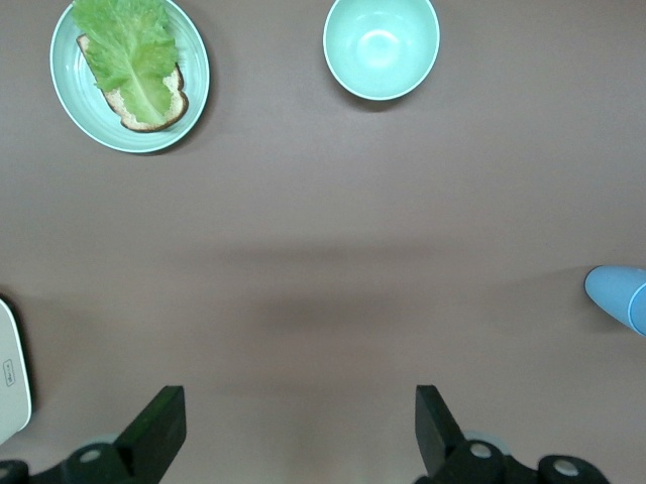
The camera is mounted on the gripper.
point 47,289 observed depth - 57.1 cm
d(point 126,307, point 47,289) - 11.8 cm
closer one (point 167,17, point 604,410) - Point 167,17
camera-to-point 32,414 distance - 61.6 cm
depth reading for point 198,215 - 54.6 cm
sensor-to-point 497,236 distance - 54.9 cm
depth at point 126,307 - 57.6 cm
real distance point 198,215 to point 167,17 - 24.8 cm
